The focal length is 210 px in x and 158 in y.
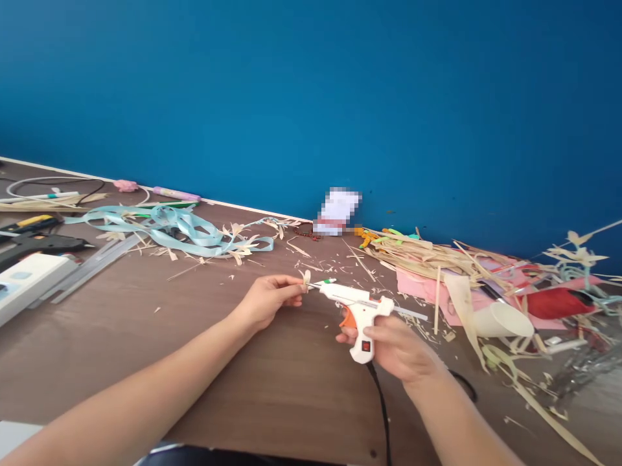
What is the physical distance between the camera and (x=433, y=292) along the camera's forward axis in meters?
0.459

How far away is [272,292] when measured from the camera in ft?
0.945

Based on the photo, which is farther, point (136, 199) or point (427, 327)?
point (136, 199)

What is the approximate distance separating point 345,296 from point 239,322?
14.5cm

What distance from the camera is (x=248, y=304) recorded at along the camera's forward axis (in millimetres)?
277

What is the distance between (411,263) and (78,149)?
1.439m

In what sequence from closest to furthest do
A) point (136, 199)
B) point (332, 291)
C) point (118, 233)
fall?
1. point (332, 291)
2. point (118, 233)
3. point (136, 199)

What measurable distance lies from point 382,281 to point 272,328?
0.831 ft

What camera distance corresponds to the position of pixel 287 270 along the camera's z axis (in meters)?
0.416

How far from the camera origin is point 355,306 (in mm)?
293

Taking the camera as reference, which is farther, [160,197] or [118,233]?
[160,197]

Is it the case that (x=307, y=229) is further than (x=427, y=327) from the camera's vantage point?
Yes

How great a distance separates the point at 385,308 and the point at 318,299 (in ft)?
0.489

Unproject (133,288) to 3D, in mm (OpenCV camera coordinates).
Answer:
(-280, 118, 323)

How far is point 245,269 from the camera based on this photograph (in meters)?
0.397

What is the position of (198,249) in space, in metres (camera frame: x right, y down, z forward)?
(-0.218, 0.041, 0.399)

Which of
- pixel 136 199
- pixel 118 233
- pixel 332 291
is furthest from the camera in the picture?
pixel 136 199

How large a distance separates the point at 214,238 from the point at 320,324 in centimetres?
29.6

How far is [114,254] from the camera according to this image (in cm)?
35.5

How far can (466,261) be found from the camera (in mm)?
536

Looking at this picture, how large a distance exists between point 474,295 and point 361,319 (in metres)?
0.359

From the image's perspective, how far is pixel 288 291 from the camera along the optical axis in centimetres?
29.3

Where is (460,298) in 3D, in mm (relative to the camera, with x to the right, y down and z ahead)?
(305, 178, 446)
